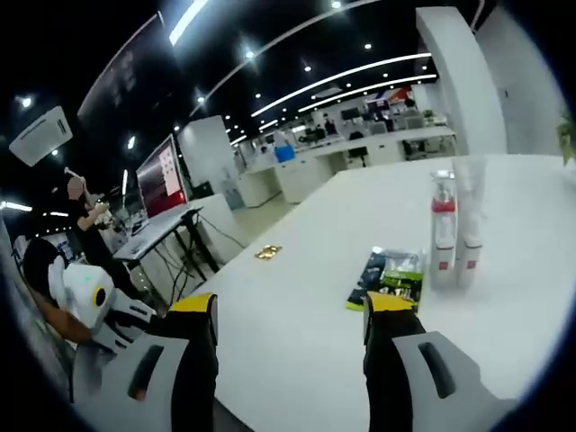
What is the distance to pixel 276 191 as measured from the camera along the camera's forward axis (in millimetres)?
4268

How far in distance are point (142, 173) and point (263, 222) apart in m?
2.545

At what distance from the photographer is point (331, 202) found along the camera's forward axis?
73.0cm

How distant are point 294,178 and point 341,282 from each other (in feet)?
9.661

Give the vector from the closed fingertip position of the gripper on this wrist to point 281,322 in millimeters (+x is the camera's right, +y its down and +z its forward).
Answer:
(-26, 129, 156)

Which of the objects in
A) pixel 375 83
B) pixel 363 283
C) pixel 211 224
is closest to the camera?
pixel 363 283

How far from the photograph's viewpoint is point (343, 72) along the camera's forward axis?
3.937m

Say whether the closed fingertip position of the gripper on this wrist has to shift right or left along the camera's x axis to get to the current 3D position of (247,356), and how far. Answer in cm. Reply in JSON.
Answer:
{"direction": "left", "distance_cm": 7.8}

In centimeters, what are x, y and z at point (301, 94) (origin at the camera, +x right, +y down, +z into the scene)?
(32.0, -353.4, 486.6)

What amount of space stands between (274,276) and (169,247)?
1.581 meters

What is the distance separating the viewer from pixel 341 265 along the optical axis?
14.67 inches

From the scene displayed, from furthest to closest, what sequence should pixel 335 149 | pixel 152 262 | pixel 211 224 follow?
1. pixel 335 149
2. pixel 211 224
3. pixel 152 262

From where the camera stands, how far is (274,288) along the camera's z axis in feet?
1.229

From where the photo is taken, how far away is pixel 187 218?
0.490 metres

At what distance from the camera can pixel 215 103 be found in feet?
13.635

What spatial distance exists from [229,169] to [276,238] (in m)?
4.287

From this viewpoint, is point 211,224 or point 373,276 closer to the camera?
point 373,276

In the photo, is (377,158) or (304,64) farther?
(304,64)

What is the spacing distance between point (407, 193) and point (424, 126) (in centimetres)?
370.1

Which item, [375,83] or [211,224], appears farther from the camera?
[375,83]

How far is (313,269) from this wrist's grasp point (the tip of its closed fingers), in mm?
276

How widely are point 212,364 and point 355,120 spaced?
5.679 m

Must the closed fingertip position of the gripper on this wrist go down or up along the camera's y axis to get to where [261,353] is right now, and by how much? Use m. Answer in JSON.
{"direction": "down", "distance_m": 0.158}

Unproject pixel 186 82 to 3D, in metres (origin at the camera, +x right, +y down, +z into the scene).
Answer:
(-1.986, -2.515, 2.618)

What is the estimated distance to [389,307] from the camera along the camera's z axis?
8.2 cm

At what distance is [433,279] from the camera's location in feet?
0.695

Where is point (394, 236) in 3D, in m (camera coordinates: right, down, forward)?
(0.239, 0.053, 0.388)
